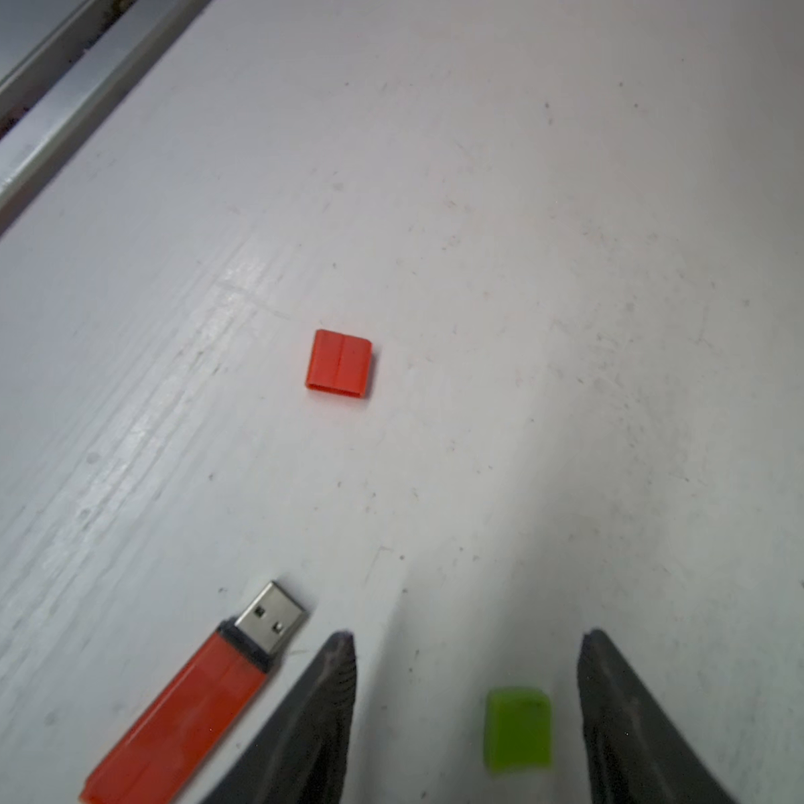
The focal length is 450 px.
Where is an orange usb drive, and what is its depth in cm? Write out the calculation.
Location: (153, 760)
Edge pixels: (169, 684), (224, 731)
Size in the image = √((224 − 169)² + (731 − 684)²) = 72 px
Physical size ≈ 1.7 cm
Distance from the camera = focal length × physical size ÷ size in the image = 450 × 1.7 ÷ 72 = 10.6 cm
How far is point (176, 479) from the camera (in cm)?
12.2
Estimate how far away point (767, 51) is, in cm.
24.4
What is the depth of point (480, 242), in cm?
16.5
